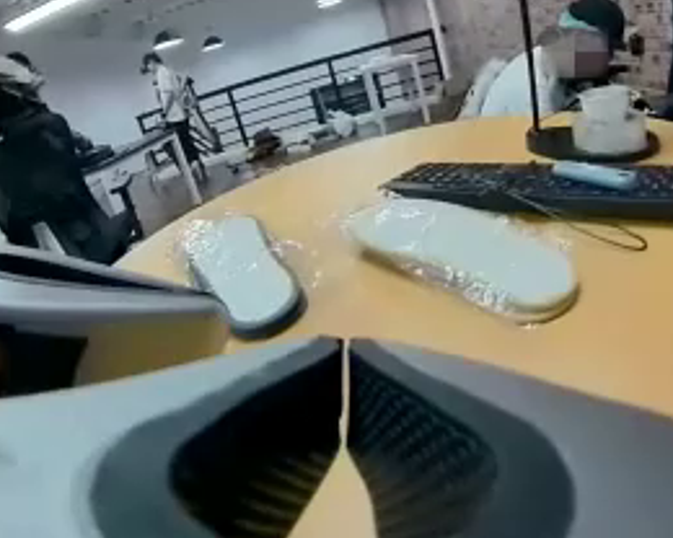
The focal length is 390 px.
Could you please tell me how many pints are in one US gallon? Eight pints
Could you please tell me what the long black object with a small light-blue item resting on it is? It is a computer keyboard.
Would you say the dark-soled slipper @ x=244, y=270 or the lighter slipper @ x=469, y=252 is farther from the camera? The dark-soled slipper
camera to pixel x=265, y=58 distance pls 450.1 cm
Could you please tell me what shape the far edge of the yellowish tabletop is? The far edge of the tabletop is curved.
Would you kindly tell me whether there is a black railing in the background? Yes, there is a black railing in the background.
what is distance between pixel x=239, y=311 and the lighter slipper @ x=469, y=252 23.2 cm
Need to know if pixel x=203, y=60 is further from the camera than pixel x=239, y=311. Yep
